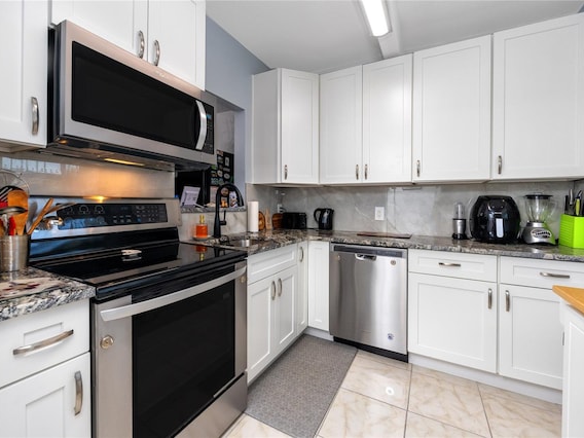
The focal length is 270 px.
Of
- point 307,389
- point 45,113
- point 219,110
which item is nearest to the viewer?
point 45,113

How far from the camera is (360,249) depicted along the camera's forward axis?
206cm

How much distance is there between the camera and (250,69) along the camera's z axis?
2.47 m

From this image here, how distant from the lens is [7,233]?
1010 millimetres

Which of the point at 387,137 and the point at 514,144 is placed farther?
the point at 387,137

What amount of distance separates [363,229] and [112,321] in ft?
7.28

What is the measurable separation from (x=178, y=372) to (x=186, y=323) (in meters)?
0.19

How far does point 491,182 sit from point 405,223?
2.45ft

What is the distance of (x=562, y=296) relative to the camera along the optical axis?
2.79ft

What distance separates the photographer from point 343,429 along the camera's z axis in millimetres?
1376

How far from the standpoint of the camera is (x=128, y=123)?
1187mm

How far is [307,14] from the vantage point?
74.7 inches

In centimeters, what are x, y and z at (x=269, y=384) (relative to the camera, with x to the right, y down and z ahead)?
(-14, 107, 174)

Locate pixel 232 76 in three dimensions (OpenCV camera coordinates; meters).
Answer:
(-0.49, -1.20, 2.28)

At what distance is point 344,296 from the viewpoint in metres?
2.14

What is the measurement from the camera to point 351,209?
273 cm

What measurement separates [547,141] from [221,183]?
255cm

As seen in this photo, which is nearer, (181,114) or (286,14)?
(181,114)

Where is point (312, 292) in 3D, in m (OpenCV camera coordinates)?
(0.18, 0.63, 2.30)

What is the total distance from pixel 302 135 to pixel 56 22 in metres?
1.77

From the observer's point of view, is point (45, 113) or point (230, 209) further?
point (230, 209)

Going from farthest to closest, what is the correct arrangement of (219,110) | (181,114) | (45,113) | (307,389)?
(219,110)
(307,389)
(181,114)
(45,113)

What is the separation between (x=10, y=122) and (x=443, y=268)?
2248 mm
